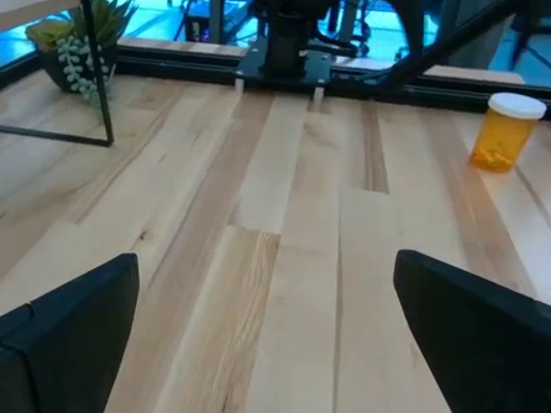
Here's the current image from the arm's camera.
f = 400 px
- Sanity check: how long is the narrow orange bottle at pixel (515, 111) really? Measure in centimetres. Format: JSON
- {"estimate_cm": 7.4}
